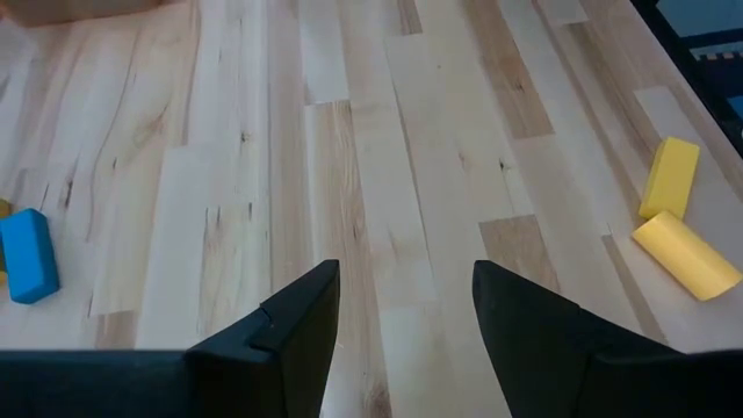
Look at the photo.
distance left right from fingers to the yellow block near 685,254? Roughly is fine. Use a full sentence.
The arm's lateral step to align the jaws with the yellow block near 685,254 is 0.20 m right.
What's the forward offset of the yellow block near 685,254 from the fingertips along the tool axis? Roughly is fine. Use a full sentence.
The approach depth from the fingertips to the yellow block near 685,254 is about 0.13 m.
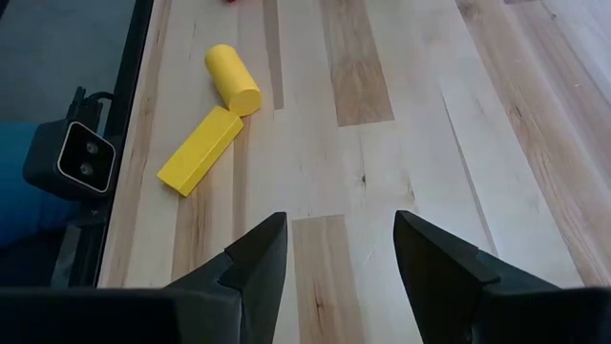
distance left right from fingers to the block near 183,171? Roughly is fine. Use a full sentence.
The arm's lateral step to align the jaws with the block near 183,171 is 0.10 m left.
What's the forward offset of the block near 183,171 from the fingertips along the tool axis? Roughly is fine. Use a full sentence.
The approach depth from the fingertips to the block near 183,171 is about 0.12 m.
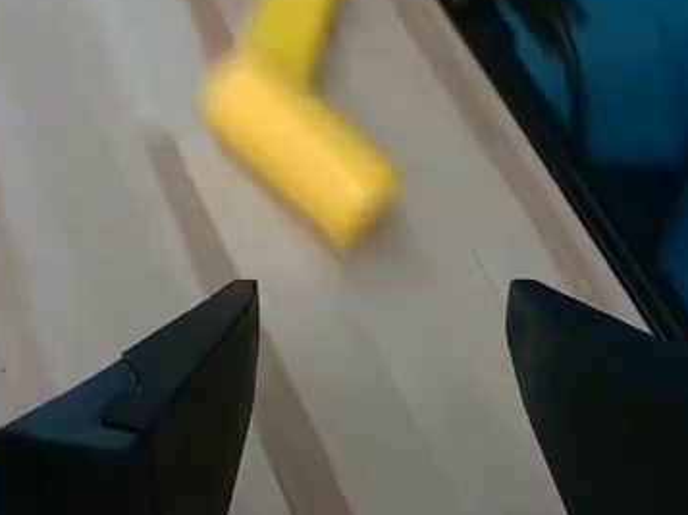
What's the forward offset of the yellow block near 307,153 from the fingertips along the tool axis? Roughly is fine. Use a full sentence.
The approach depth from the fingertips to the yellow block near 307,153 is about 0.08 m.
